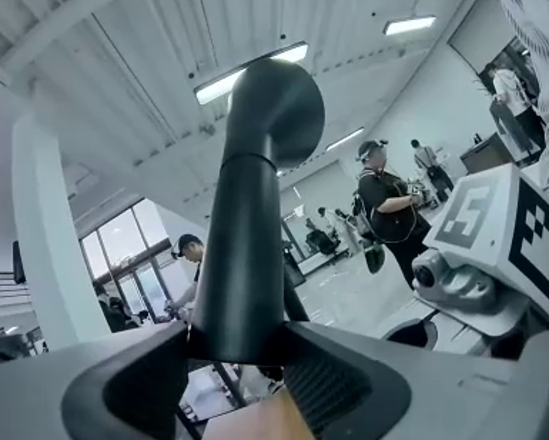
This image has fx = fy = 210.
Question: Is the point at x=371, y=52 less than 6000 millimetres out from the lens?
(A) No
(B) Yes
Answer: (B) Yes

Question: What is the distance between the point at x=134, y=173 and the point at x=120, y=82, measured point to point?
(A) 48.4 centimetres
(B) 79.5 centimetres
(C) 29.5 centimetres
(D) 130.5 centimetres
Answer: (D) 130.5 centimetres

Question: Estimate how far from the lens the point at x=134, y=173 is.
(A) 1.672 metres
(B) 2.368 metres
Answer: (B) 2.368 metres

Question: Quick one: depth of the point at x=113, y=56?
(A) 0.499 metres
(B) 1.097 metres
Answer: (B) 1.097 metres

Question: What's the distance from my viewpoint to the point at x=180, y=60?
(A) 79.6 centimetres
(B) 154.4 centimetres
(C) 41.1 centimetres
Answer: (B) 154.4 centimetres

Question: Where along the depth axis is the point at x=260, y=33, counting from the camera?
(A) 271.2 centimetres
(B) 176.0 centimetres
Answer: (B) 176.0 centimetres

